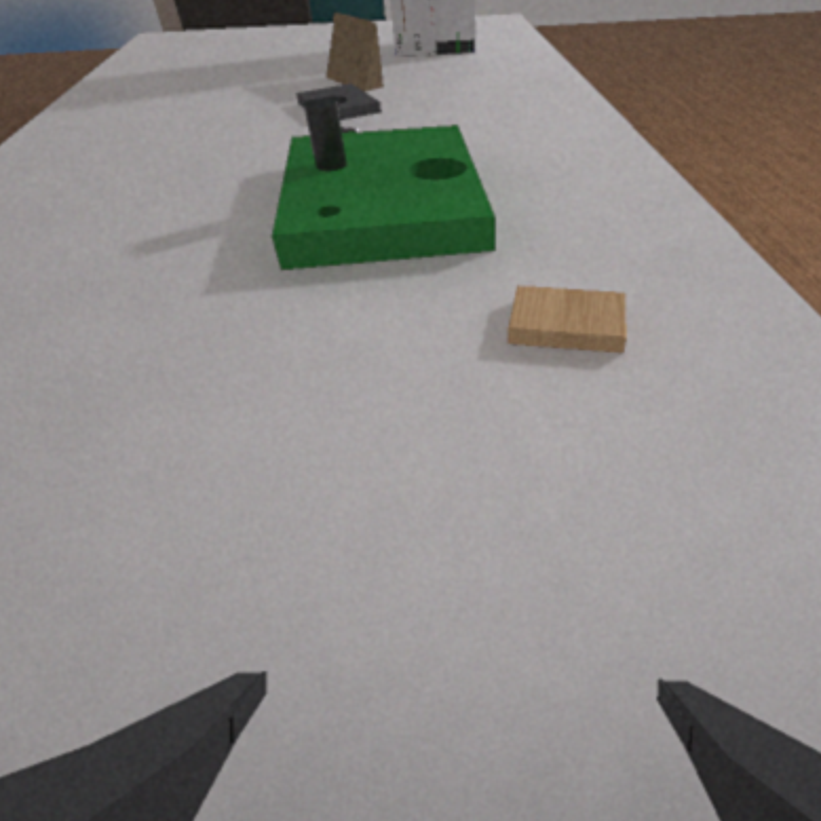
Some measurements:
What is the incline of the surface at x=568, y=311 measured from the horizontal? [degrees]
0

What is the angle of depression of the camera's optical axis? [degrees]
41

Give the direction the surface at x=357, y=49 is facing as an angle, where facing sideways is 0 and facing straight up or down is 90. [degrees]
23

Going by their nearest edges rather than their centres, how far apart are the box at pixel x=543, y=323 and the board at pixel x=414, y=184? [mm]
52

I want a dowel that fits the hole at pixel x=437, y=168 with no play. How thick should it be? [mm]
36

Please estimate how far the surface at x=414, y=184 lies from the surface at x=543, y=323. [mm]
146

